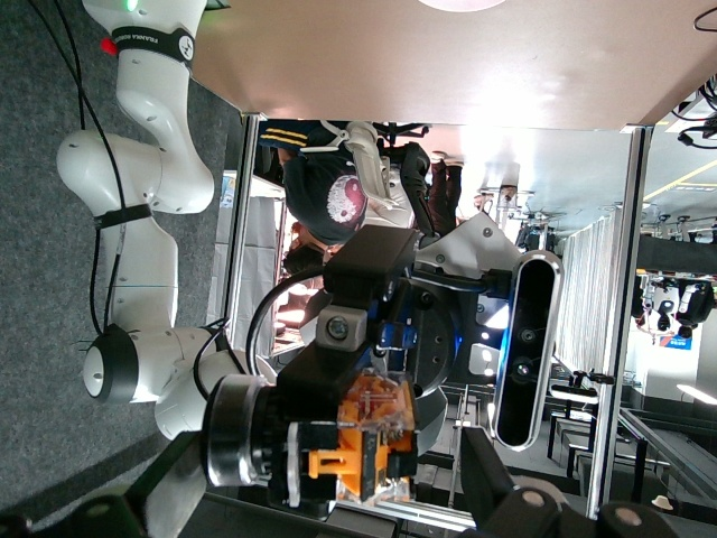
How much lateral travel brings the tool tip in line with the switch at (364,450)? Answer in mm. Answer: right: 11
